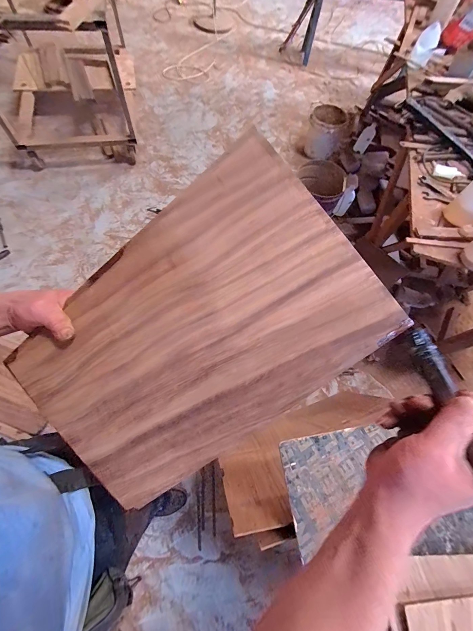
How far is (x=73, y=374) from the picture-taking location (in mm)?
362

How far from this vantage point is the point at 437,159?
100.1 centimetres

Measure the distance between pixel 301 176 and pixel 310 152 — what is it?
66.0 centimetres

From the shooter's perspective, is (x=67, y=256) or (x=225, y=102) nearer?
(x=67, y=256)

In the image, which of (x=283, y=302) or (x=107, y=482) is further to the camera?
(x=107, y=482)

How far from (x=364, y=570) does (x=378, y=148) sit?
2459mm

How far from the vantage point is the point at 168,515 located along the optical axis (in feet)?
3.488

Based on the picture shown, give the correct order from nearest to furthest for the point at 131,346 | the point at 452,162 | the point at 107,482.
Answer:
1. the point at 131,346
2. the point at 107,482
3. the point at 452,162

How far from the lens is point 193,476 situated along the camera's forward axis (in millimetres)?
1123

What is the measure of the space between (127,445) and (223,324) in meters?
0.222

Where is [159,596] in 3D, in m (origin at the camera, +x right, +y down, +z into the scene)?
(-0.287, 1.042, 0.984)

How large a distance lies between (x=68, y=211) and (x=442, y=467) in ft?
6.222

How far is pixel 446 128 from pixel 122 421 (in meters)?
1.482

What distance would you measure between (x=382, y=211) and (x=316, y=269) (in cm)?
144.6

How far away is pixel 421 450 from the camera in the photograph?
223 millimetres

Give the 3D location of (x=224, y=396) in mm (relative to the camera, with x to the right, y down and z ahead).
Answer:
(-15, 104, 342)

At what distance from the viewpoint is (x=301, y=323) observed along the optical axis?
0.319 metres

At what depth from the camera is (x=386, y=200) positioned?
1.455 metres

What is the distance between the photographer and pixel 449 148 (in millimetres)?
1031

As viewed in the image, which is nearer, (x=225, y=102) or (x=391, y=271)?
(x=391, y=271)

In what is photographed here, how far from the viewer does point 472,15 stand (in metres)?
1.204

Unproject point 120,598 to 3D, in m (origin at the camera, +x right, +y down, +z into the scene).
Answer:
(-0.184, 0.448, 0.418)

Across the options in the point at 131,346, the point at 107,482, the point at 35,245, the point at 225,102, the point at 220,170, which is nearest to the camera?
the point at 220,170
